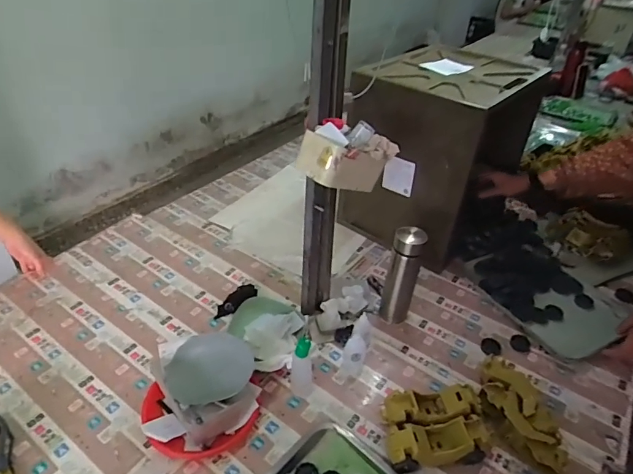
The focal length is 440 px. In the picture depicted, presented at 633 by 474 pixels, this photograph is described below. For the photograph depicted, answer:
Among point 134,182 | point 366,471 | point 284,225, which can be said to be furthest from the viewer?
point 134,182

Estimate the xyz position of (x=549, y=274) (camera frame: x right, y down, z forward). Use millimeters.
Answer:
(621, 99, 1180)

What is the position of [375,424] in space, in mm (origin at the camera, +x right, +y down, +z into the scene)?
(107, 339, 802)

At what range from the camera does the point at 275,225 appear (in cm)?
124.2

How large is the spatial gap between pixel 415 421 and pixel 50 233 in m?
2.30

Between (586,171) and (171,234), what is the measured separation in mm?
1128

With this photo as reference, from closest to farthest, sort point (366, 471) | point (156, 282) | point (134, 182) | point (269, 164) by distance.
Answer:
point (366, 471), point (156, 282), point (269, 164), point (134, 182)

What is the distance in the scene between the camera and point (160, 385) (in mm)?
779

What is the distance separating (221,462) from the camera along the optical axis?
2.433 feet

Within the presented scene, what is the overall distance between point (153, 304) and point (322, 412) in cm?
47.0

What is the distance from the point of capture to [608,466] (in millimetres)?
773

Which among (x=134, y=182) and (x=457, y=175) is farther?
(x=134, y=182)

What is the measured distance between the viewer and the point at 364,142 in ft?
2.27

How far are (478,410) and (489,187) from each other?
76.2cm

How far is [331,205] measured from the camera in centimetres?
85.6

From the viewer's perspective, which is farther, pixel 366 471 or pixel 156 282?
pixel 156 282

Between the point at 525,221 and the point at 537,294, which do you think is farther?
the point at 525,221

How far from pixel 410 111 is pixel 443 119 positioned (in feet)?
0.37

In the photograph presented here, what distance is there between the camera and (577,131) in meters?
2.18

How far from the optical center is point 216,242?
1.21 meters

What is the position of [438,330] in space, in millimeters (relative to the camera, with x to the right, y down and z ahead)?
(279, 213, 1010)

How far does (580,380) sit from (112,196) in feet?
8.34

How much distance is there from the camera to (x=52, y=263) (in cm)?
111.1
